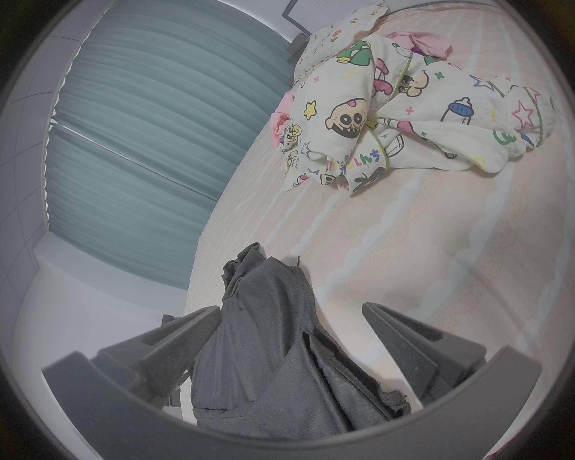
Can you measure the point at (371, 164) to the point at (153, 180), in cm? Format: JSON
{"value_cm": 183.3}
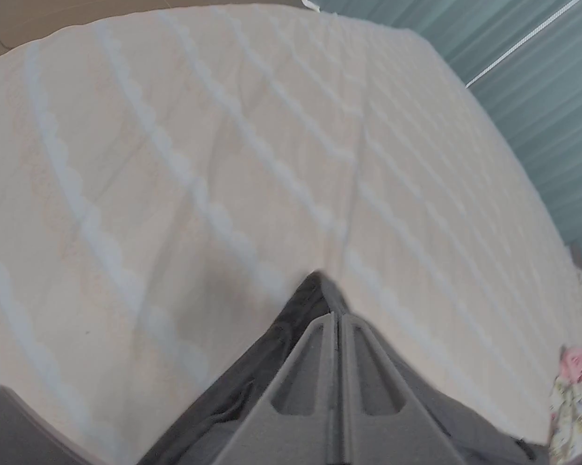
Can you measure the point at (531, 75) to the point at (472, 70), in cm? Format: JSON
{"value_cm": 33.5}
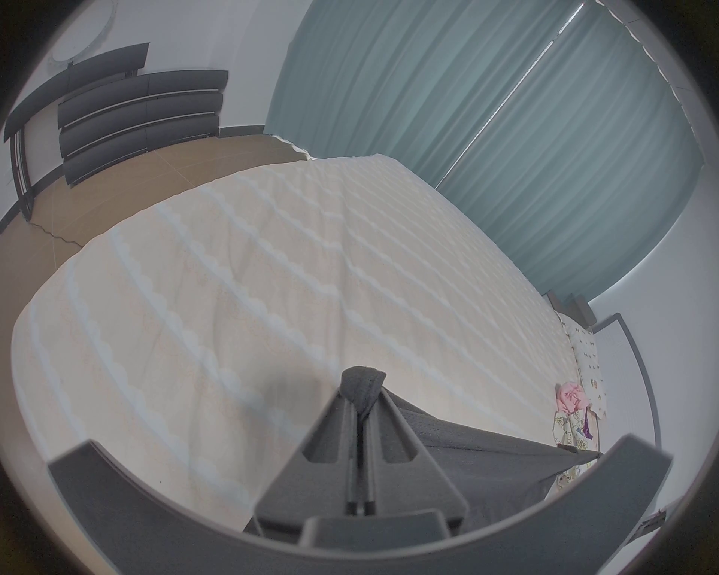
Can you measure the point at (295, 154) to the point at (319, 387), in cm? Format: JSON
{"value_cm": 197.7}
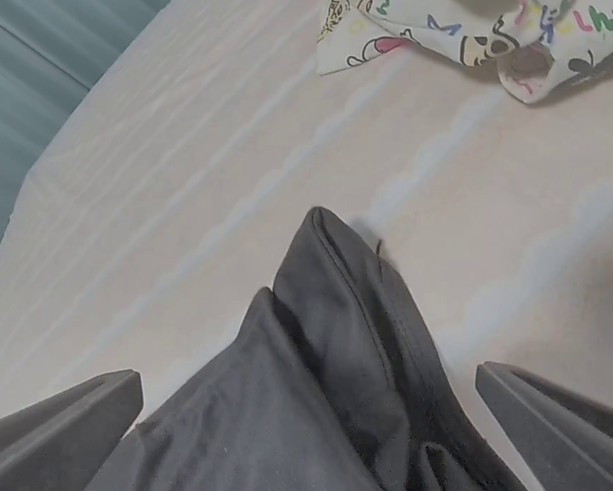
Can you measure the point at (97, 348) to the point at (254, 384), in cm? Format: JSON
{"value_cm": 20.8}
